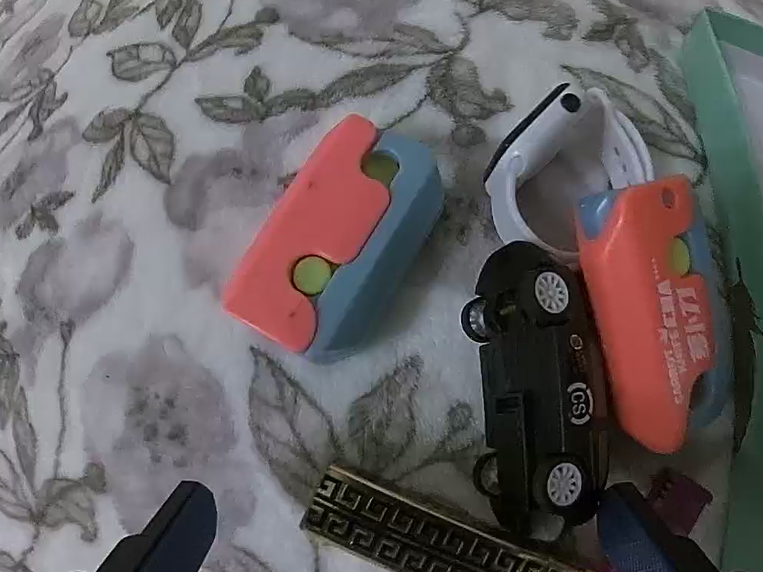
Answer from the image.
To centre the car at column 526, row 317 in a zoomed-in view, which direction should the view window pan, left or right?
right
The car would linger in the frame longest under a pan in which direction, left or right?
right
